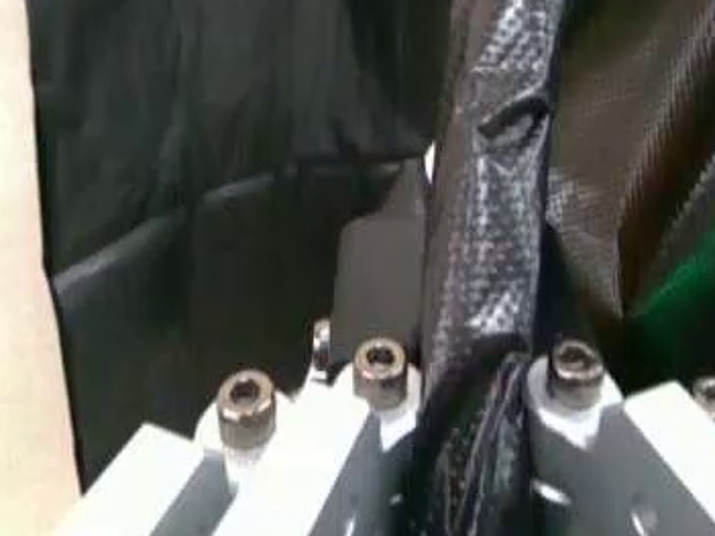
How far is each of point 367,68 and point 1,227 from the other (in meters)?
0.212

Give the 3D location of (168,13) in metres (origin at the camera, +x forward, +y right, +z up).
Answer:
(0.330, -0.096, 0.097)

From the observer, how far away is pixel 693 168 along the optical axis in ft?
0.392

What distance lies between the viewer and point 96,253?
323 millimetres

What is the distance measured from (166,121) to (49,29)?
0.074m

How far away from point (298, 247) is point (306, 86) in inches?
3.02

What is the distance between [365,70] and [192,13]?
109mm

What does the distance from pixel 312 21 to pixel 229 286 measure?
128 millimetres

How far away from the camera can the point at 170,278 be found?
363 mm

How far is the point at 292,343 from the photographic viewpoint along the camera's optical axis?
43.2 centimetres

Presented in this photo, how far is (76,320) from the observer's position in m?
0.315

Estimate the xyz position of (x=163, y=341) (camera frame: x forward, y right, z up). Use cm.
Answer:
(36.4, -10.5, -3.0)

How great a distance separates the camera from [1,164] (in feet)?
1.106

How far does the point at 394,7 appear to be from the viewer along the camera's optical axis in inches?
14.86

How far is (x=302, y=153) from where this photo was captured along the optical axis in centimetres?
40.6

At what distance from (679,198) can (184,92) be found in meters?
0.279

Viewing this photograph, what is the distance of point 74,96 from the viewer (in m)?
0.296

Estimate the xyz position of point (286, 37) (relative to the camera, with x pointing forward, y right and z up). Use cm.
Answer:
(38.1, -4.1, 10.1)
